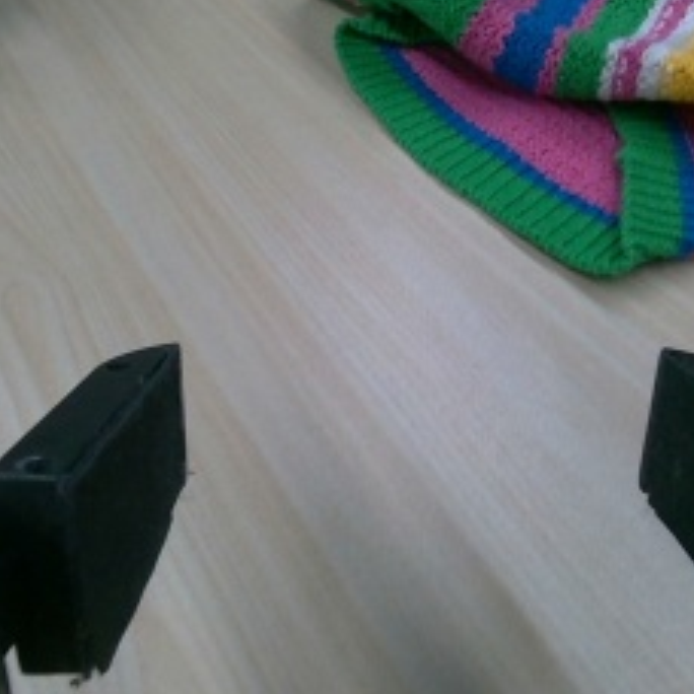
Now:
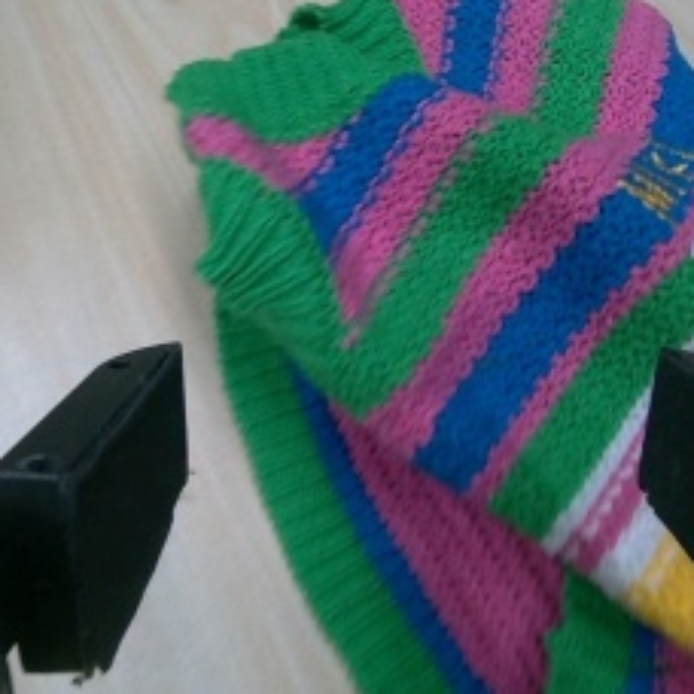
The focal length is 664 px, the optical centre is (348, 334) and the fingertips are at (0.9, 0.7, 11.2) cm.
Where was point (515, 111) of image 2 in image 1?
out of view
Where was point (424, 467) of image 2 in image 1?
[501, 73]
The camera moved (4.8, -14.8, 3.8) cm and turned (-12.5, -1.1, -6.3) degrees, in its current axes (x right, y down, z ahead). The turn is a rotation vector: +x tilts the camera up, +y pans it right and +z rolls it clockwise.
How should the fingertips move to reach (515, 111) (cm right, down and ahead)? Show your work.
Match in image 1: out of view, so can't triangulate
Depth ~ 17.9 cm
Right of the camera = (x - centre x) * depth / focal length = (515 - 348) * 17.9 / 664 = 4.5 cm
Down from the camera = (y - centre y) * depth / focal length = (111 - 334) * 17.9 / 664 = -6.0 cm
Offset = (right, down, depth) - fingertips = (4.5, -6.0, 17.9) - (0.9, 0.7, 11.2) = (3.6, -6.7, 6.7) cm
Would closing now pinch that exact spot? no
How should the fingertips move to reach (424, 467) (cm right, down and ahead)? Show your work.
Match in image 1: (501, 73)
Lens distortion: small
With the camera's turn undone = (501, 73) rotated by (12.5, 1.1, 6.3) degrees = (573, -92)
Disparity in y = -92 - 467 = -559 px
Pixels from centre = -92 - 334 = -426 px
Depth = (focal length * move down - pixels from centre * move ahead) / disparity = (664 * (-14.8) - (-426) * 3.8) / (-559) = (-9827.2 - (-1618.8)) / (-559) = -8208.4 / (-559) = 14.7 cm
Right of the camera = (x - centre x) * depth / focal length = (424 - 348) * 14.7 / 664 = 1.7 cm
Down from the camera = (y - centre y) * depth / focal length = (467 - 334) * 14.7 / 664 = 2.9 cm
Offset = (right, down, depth) - fingertips = (1.7, 2.9, 14.7) - (0.9, 0.7, 11.2) = (0.8, 2.2, 3.5) cm
Would closing now pinch that exact spot? no
